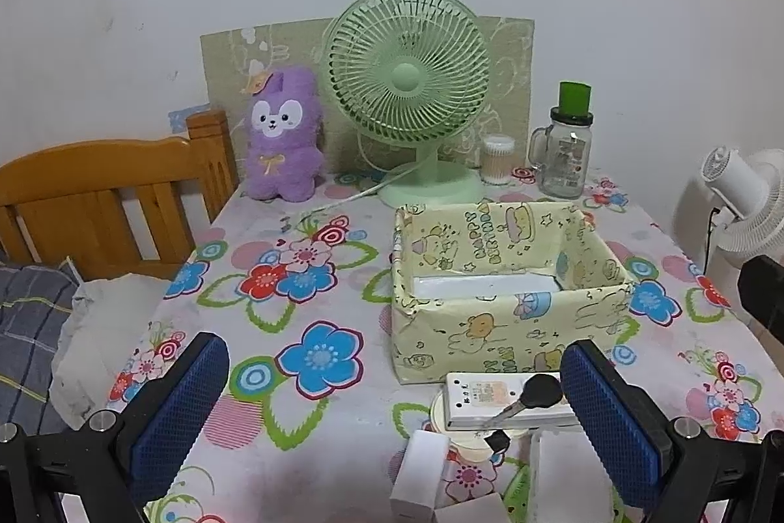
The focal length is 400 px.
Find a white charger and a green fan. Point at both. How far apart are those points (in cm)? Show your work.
White charger: at (418, 482), depth: about 21.2 cm
Green fan: at (407, 56), depth: about 44.3 cm
Offset in the image plane: about 35.7 cm
Depth offset = 44.3 - 21.2 = 23.1 cm
Total distance = sqrt(offset in the image plane^2 + depth offset^2) = sqrt(35.7^2 + 23.1^2) = 42.5 cm
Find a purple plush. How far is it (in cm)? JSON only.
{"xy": [284, 162], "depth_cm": 61.8}
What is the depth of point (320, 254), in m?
0.51
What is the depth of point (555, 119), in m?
0.58
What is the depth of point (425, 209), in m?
0.41
